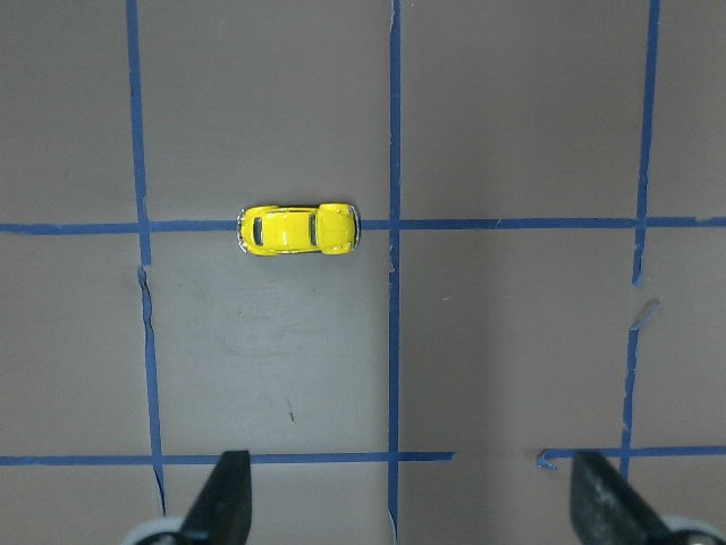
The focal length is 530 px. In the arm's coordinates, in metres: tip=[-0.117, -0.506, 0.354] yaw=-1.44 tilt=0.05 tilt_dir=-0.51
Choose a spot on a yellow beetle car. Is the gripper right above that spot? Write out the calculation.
Yellow beetle car: pixel (326, 227)
Going straight down, the gripper lands at: (371, 305)
Error right in the image ≈ -0.040 m
Error up in the image ≈ 0.078 m
Image right, in the arm's axes = (cos(yaw), sin(yaw)) = (cos(-1.44), sin(-1.44)) = (0.130, -0.991)
Image up, in the arm's axes = (-sin(yaw), cos(yaw)) = (0.991, 0.130)
Move = error right × image right + error up × image up = -0.040 × (0.130, -0.991) + 0.078 × (0.991, 0.130) = (0.072, 0.050) m
Goal = tip + move = (-0.117, -0.506) + (0.072, 0.050) = (-0.045, -0.456) m
Length of the move = √(0.072² + 0.050²) = 0.088 m
Lined up (within 0.02 m)? 0.088 ≥ 0.02, so no
